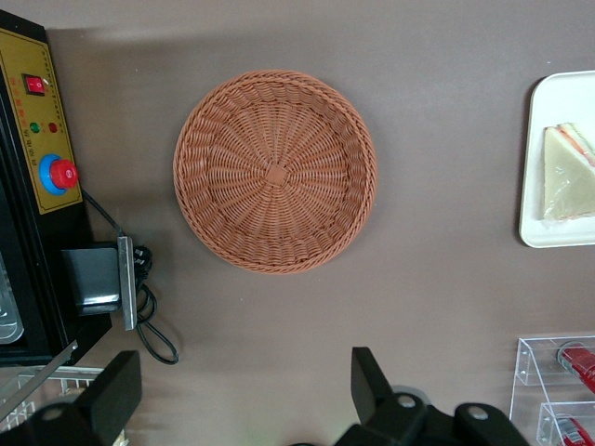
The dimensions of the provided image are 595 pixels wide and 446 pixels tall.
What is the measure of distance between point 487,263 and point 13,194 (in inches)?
27.46

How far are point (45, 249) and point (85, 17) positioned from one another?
0.337 metres

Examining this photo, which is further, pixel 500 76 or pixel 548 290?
pixel 548 290

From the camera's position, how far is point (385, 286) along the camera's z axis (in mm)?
618

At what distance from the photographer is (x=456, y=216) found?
58.2cm

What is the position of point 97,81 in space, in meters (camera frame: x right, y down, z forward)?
(-0.306, -0.221, 0.539)

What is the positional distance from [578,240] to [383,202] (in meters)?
0.326

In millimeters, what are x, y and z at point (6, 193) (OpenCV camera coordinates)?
(-358, -42, 438)

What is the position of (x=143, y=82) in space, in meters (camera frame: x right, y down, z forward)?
(-0.235, -0.219, 0.538)

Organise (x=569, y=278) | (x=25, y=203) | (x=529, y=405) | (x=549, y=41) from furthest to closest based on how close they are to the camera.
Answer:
(x=529, y=405)
(x=569, y=278)
(x=549, y=41)
(x=25, y=203)

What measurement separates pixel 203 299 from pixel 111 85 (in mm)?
372

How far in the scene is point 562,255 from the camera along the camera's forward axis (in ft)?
1.954

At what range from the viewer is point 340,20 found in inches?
20.10

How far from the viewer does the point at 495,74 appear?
52.4 centimetres

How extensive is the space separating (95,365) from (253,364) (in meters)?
0.300

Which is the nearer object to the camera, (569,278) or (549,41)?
(549,41)

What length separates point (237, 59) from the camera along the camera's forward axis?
52.7 cm

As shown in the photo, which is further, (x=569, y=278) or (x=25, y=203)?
(x=569, y=278)

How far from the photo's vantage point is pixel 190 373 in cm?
67.6

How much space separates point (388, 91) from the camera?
0.534 m

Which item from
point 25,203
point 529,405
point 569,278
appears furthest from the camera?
point 529,405

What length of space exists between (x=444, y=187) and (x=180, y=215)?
0.429 m

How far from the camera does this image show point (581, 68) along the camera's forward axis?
20.47 inches
